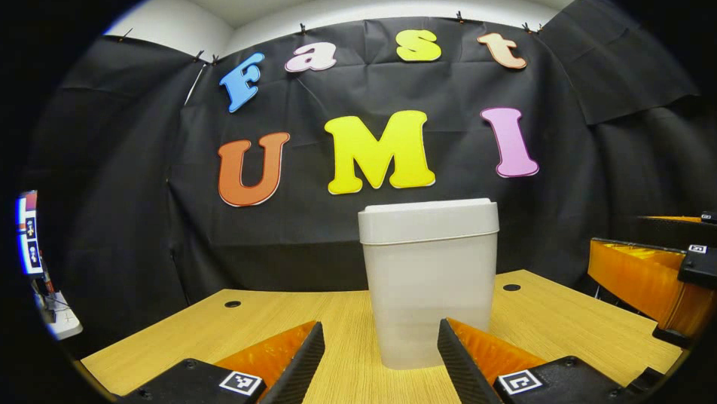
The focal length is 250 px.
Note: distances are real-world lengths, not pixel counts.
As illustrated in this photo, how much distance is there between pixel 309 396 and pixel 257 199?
68.3 centimetres

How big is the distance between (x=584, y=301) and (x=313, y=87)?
113.7cm

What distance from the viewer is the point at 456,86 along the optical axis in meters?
0.765

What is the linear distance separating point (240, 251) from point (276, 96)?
0.660 m

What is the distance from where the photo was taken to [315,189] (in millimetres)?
766

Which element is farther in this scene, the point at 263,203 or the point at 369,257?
the point at 263,203

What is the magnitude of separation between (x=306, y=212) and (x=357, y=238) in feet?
0.616

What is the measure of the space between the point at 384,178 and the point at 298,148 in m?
0.312

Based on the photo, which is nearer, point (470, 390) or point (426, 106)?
point (470, 390)

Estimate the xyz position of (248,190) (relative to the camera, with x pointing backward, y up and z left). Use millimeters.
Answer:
(-772, 53, 379)

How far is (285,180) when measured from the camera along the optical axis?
774 mm

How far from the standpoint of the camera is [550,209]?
24.71 inches

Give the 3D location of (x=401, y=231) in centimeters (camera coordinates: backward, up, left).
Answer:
(-27.3, -3.9, -5.0)

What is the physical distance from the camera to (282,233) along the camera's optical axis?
74.7 cm

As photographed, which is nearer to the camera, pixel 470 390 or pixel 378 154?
pixel 470 390

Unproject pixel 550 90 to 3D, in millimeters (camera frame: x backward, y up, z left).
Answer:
(-618, 529, -712)

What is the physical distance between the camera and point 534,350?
0.237 meters

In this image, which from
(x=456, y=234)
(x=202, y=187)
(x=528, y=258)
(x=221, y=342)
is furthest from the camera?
(x=202, y=187)

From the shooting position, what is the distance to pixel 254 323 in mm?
457

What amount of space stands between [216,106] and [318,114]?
47.9 cm

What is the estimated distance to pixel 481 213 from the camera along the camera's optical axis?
0.877ft

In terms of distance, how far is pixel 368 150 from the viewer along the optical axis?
30.38 inches

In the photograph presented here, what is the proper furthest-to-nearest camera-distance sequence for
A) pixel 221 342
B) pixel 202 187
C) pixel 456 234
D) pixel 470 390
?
pixel 202 187 > pixel 221 342 > pixel 456 234 > pixel 470 390
